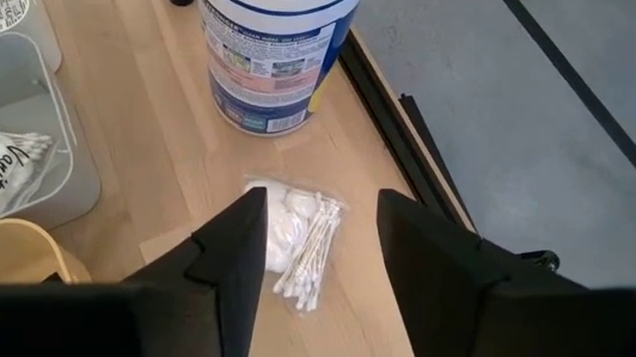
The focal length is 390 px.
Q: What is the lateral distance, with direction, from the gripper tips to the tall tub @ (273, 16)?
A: 0.8 in left to line up with the tall tub @ (273, 16).
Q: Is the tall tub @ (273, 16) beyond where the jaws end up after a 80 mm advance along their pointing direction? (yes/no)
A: Yes
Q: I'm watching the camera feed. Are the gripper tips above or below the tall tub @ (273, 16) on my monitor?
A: In the image, the gripper tips are below the tall tub @ (273, 16).
